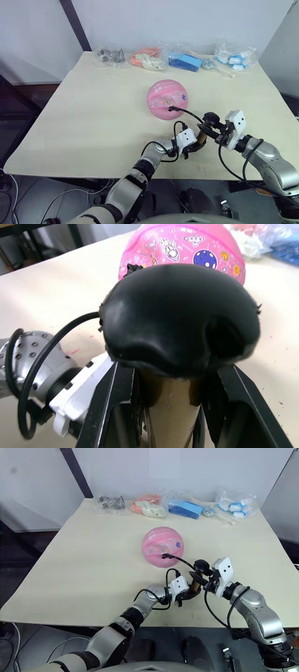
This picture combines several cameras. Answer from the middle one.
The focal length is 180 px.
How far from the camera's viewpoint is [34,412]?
0.155 meters

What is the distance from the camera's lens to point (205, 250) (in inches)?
6.70

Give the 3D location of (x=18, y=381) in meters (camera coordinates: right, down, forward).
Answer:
(-0.120, 0.042, 0.165)

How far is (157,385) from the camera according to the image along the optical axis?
0.064 m

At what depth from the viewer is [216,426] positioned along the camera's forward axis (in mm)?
66

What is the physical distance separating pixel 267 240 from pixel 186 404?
1.735 feet

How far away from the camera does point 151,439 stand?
0.094m

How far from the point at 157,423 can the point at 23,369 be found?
0.491 feet

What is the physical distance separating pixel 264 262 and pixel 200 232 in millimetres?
334

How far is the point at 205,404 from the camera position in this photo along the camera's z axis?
74 mm

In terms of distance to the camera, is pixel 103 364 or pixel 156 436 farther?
pixel 103 364

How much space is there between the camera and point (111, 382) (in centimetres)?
6.4

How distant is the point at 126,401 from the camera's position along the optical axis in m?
0.058

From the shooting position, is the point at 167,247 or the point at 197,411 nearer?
the point at 197,411

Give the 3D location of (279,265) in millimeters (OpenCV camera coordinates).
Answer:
(292, -158, 395)

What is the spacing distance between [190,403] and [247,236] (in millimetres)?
517

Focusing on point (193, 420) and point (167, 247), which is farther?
point (167, 247)

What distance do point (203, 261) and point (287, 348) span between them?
17.4cm

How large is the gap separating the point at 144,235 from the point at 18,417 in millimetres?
202

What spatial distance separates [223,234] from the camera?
0.179 m

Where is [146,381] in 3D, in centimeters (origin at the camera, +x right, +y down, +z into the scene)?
(-0.1, 1.7, 6.7)

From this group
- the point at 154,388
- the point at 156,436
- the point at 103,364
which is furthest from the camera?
the point at 103,364

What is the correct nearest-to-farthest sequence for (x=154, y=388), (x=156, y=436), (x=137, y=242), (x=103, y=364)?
1. (x=154, y=388)
2. (x=156, y=436)
3. (x=103, y=364)
4. (x=137, y=242)
